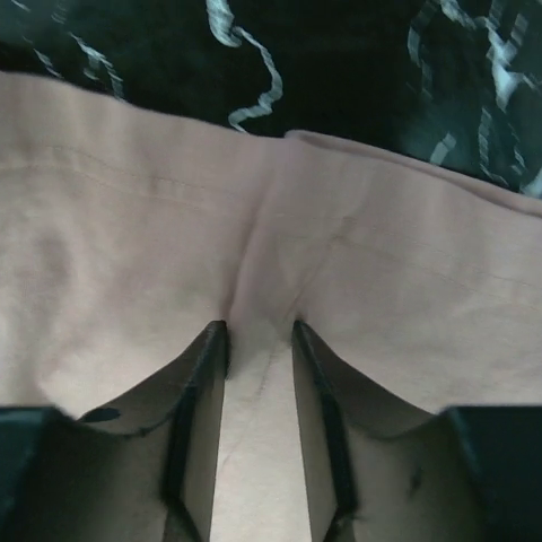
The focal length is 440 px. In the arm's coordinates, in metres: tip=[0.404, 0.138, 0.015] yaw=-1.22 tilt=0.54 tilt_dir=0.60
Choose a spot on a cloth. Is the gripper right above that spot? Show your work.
Cloth: at (79, 228)
Spot straight below the gripper: (258, 332)
Error right in the image ~ -0.060 m
Error up in the image ~ 0.034 m
Image right, in the arm's axes = (cos(yaw), sin(yaw)) = (cos(-1.22), sin(-1.22)) = (0.344, -0.939)
Image up, in the arm's axes = (-sin(yaw), cos(yaw)) = (0.939, 0.344)
Move = error right * image right + error up * image up = -0.060 * (0.344, -0.939) + 0.034 * (0.939, 0.344) = (0.011, 0.068) m
New position = tip + move = (0.404, 0.138) + (0.011, 0.068) = (0.415, 0.206) m
Length of the move = sqrt(0.011**2 + 0.068**2) = 0.069 m
Lined up (within 0.02 m)? 0.069 >= 0.02, so no
